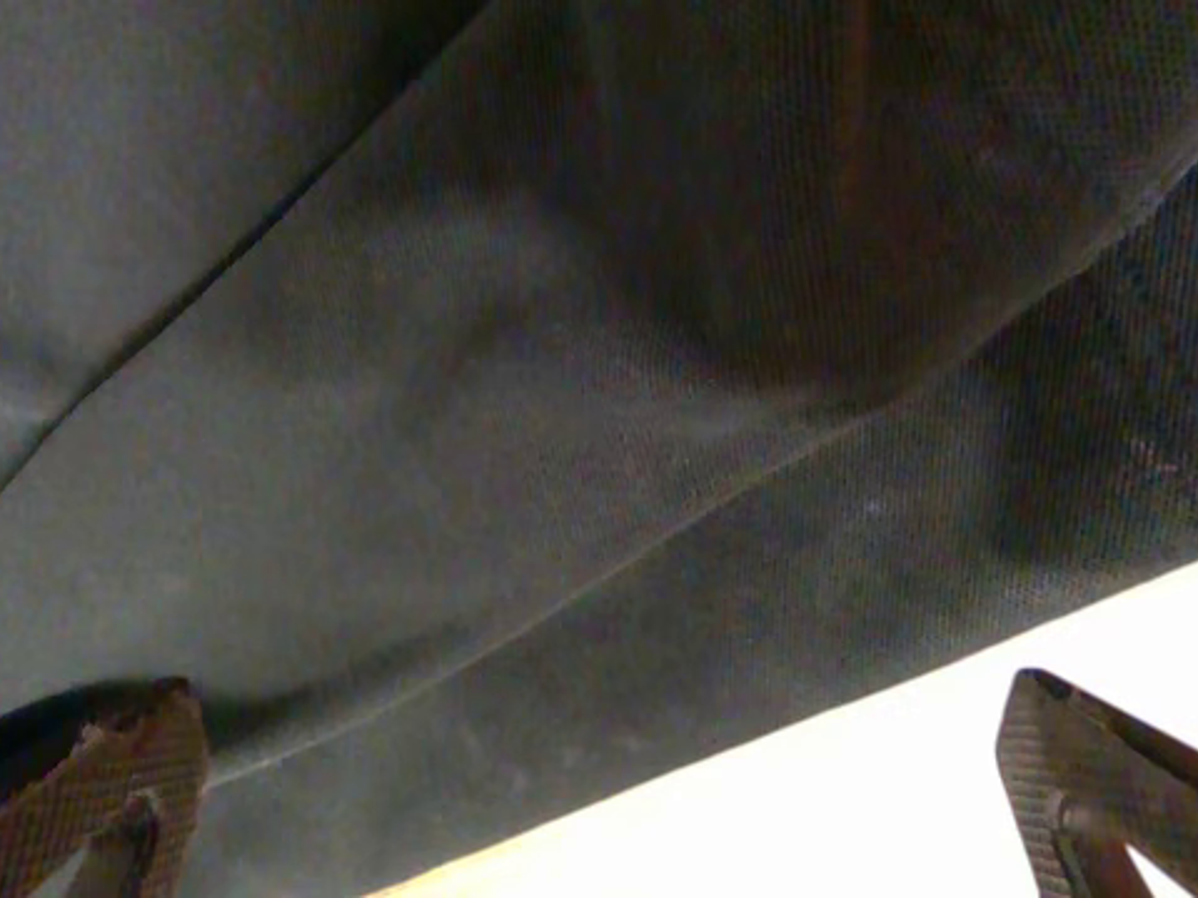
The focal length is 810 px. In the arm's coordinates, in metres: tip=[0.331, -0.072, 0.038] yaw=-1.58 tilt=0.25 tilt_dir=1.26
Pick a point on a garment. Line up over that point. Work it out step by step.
Garment: pixel (520, 382)
Where the gripper would land: (665, 546)
Error right in the picture ≈ -0.026 m
Error up in the picture ≈ 0.028 m
Picture right, in the arm's axes = (cos(yaw), sin(yaw)) = (cos(-1.58), sin(-1.58)) = (-0.009, -1.000)
Picture up, in the arm's axes = (-sin(yaw), cos(yaw)) = (1.000, -0.009)
Move = error right × picture right + error up × picture up = -0.026 × (-0.009, -1.000) + 0.028 × (1.000, -0.009) = (0.028, 0.026) m
Goal = tip + move = (0.331, -0.072) + (0.028, 0.026) = (0.359, -0.046) m
Distance to move = √(0.028² + 0.026²) = 0.038 m
Already lined up (within 0.02 m)? 0.038 ≥ 0.02, so no
